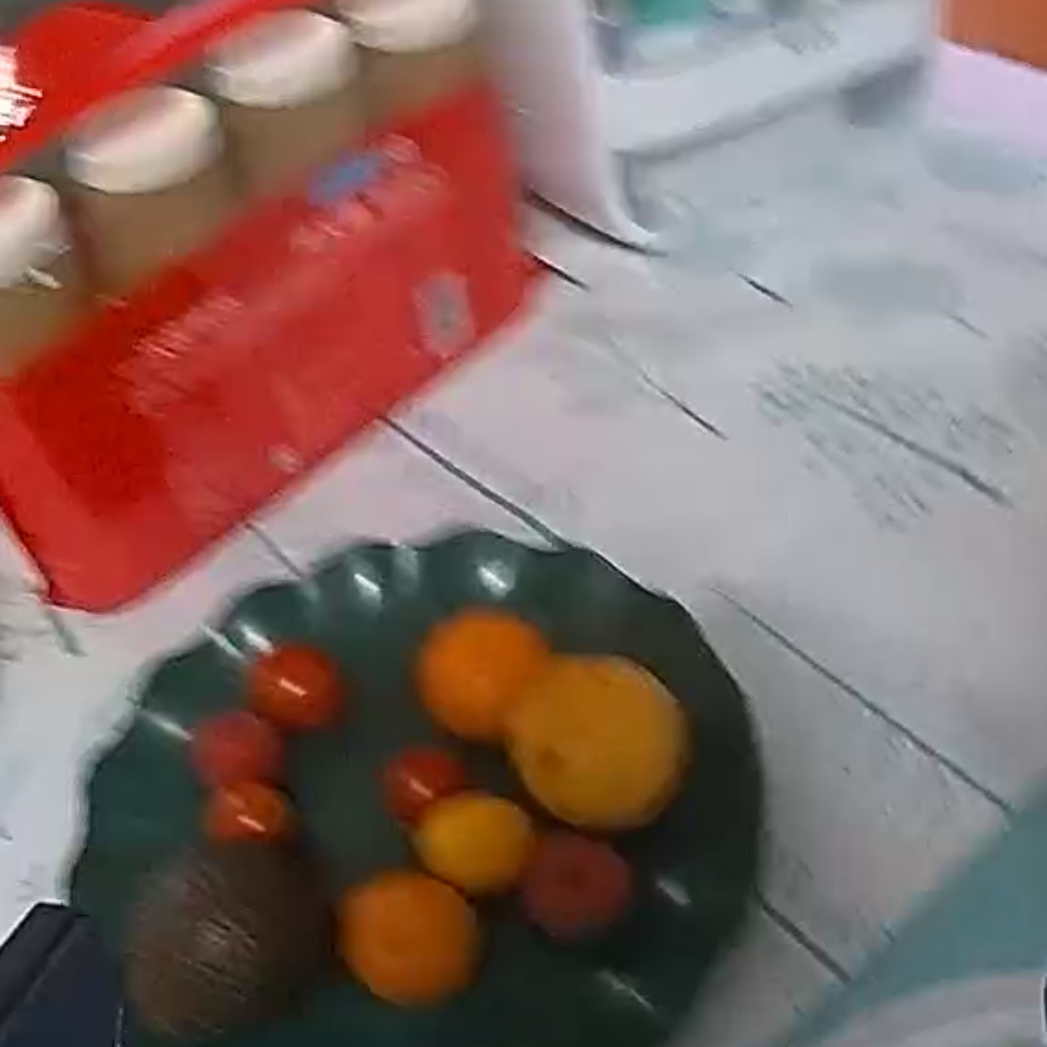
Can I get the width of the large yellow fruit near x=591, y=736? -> 0.056 meters or so.
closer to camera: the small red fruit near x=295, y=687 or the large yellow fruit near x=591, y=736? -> Should be the large yellow fruit.
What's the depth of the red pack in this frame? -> The camera is 0.460 meters from the red pack.
